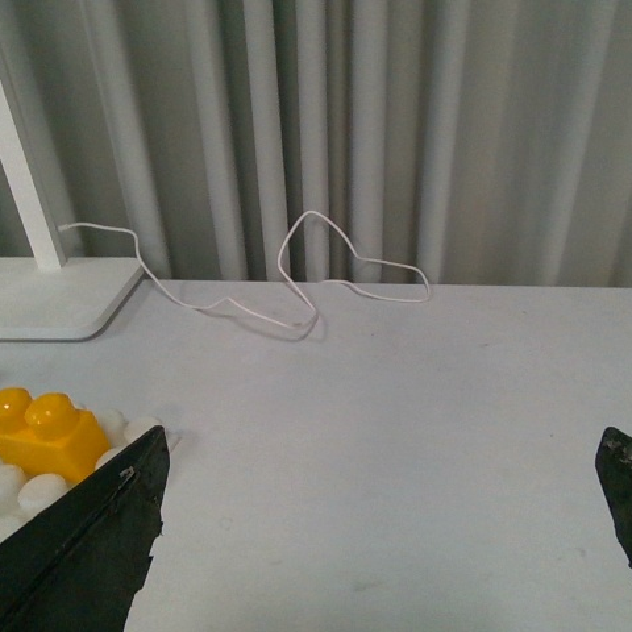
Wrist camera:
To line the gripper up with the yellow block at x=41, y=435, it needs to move 0.178 m left.
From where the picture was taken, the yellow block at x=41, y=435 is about 0.307 m away.
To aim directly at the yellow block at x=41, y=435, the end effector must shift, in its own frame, down.
